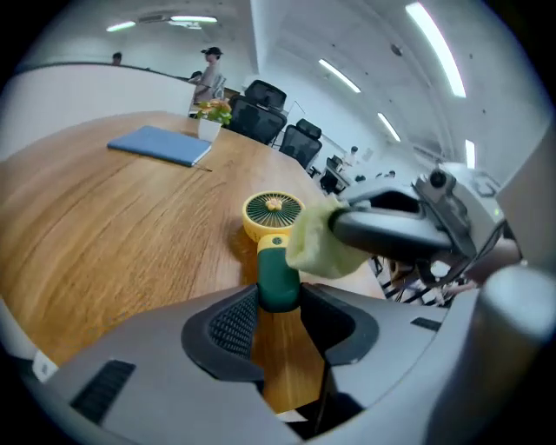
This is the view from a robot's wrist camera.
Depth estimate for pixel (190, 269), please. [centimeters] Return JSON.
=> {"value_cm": 10.5}
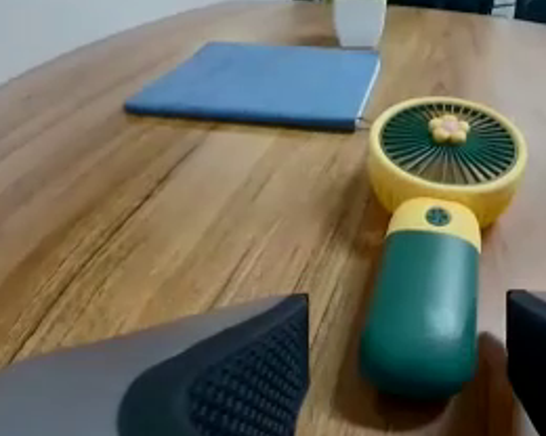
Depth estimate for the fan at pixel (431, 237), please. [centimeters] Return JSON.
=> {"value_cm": 10.7}
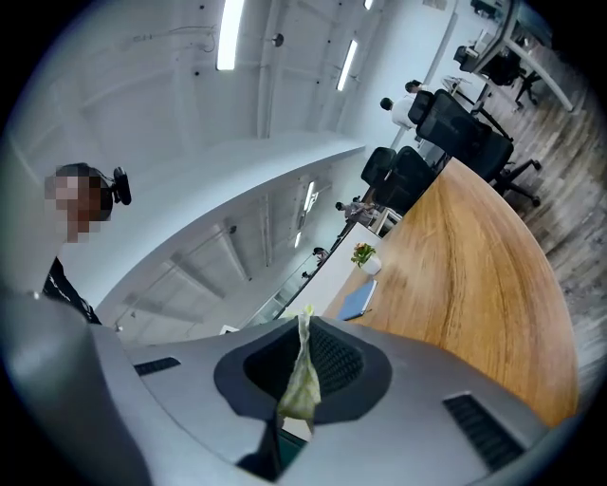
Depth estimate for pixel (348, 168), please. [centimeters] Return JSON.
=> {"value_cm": 469.5}
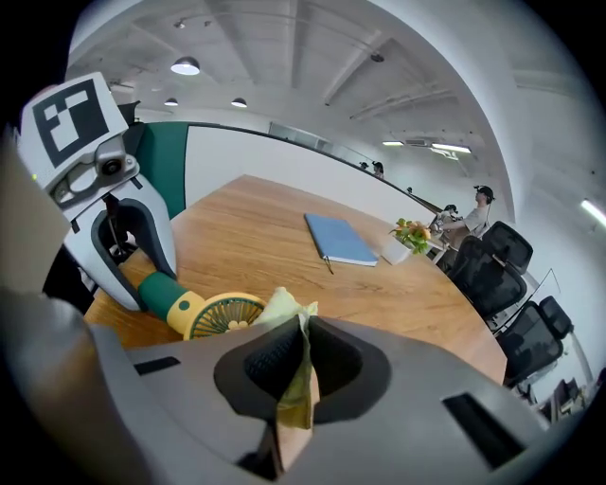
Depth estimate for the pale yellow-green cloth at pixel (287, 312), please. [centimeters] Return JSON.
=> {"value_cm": 11.4}
